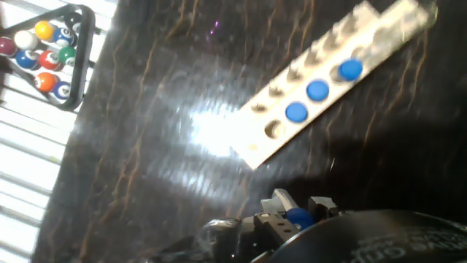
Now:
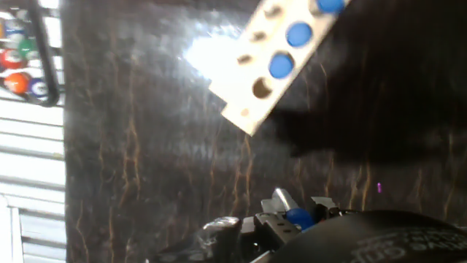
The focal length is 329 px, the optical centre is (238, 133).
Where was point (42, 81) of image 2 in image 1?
[69, 85]
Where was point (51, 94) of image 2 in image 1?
[71, 99]
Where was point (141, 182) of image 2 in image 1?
[130, 202]
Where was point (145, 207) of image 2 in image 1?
[125, 230]
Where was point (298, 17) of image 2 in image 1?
[316, 78]
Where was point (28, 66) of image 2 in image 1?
[61, 70]
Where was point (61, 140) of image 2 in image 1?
[64, 144]
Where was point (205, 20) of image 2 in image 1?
[234, 71]
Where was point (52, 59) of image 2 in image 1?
[85, 70]
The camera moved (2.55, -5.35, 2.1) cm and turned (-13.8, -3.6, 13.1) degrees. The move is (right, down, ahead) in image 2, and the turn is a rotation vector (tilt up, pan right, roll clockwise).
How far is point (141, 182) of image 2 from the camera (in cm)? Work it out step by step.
In image 1: (130, 202)
Lens distortion: small
With the camera's turn undone = (130, 202) rotated by (13.8, 3.6, -13.1) degrees = (164, 141)
Disparity in y = 141 - 182 = -41 px
Pixels from centre = 141 - 133 = 8 px
Depth = (focal length * move down - pixels from centre * move ahead) / disparity = (329 * (-5.35) - 8 * 2.1) / (-41) = (-1760.15 - 16.8) / (-41) = -1776.95 / (-41) = 43.3 cm
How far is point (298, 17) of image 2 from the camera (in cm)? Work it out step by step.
In image 1: (316, 78)
Lens distortion: small
With the camera's turn undone = (316, 78) rotated by (13.8, 3.6, -13.1) degrees = (320, -31)
Disparity in y = -31 - 17 = -48 px
Pixels from centre = -31 - 133 = -164 px
Depth = (focal length * move down - pixels from centre * move ahead) / disparity = (329 * (-5.35) - (-164) * 2.1) / (-48) = (-1760.15 - (-344.4)) / (-48) = -1415.75 / (-48) = 29.5 cm
